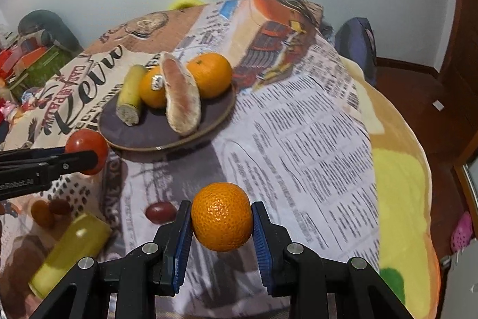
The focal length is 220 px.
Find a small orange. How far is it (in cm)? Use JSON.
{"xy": [221, 209], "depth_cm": 10.3}
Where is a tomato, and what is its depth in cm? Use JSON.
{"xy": [82, 140], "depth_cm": 17.8}
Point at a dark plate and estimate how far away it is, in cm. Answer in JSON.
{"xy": [152, 135], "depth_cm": 25.6}
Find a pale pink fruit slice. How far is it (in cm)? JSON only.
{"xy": [181, 88], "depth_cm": 23.9}
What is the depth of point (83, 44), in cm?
123.6
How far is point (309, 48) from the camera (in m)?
0.348
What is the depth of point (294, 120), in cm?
23.8
